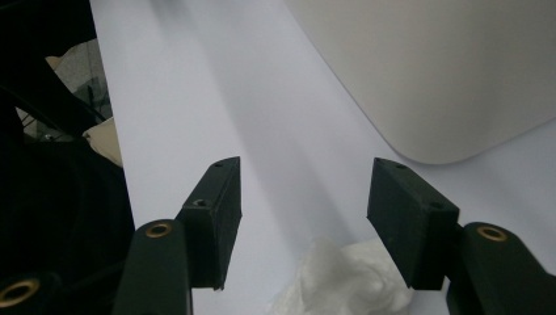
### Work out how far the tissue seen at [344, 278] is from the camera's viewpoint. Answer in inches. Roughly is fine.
I'd estimate 5 in.

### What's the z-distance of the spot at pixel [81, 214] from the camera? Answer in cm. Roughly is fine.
Estimated at 33 cm.

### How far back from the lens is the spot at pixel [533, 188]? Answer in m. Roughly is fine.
0.16 m, roughly.

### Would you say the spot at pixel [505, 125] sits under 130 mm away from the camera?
No.

